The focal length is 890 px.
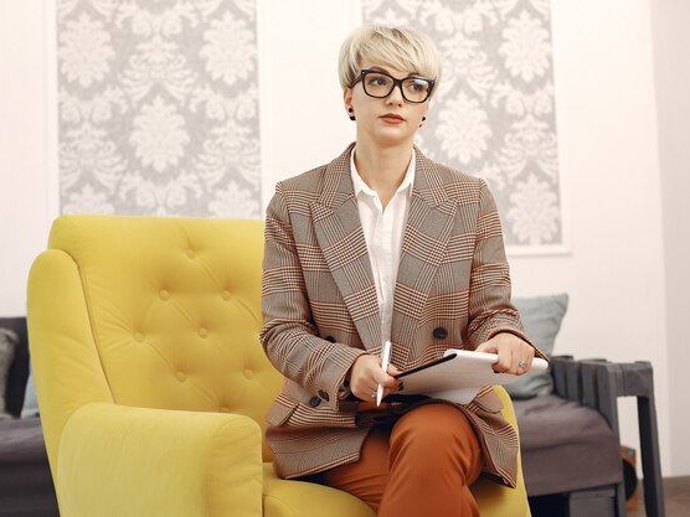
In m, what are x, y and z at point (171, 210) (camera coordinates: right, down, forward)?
(-0.67, -0.19, 3.41)

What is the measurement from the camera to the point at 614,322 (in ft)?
12.0

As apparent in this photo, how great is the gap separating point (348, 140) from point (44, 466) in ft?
5.62

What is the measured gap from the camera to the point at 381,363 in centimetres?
151

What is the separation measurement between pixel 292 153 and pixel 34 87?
101cm

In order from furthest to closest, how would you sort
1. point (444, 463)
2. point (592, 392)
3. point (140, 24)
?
point (140, 24) → point (592, 392) → point (444, 463)

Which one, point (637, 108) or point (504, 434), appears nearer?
point (504, 434)

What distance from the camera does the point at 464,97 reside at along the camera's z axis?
142 inches

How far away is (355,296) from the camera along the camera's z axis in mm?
1656

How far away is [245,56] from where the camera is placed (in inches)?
137

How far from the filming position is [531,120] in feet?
12.0

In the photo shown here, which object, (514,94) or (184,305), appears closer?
(184,305)

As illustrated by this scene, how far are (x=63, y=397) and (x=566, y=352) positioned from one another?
236 cm

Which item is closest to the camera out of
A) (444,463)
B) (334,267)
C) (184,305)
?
(444,463)

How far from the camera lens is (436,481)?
1.38 metres

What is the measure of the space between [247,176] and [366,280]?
6.15 feet

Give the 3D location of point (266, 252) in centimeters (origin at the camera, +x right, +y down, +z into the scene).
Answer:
(-16, -1, 178)

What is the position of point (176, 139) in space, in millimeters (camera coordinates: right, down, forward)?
(-651, -461, 3420)

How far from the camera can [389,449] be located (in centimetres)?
154

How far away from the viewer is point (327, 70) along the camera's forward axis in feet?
11.6

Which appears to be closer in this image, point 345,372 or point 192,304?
point 345,372

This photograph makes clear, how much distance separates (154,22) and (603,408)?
7.14 feet

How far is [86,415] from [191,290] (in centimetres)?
47
